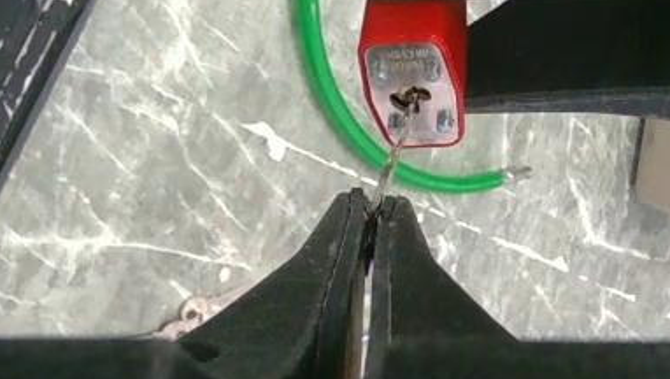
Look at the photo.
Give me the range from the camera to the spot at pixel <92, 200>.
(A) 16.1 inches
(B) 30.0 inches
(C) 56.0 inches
A
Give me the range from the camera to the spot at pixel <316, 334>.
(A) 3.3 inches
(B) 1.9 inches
A
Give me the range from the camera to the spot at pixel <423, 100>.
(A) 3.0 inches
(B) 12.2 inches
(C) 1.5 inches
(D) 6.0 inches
D
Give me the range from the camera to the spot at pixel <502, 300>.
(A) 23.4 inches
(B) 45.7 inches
A
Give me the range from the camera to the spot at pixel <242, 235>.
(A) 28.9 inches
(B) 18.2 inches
B
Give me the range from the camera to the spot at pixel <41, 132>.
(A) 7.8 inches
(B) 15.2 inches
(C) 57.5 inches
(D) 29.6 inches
B
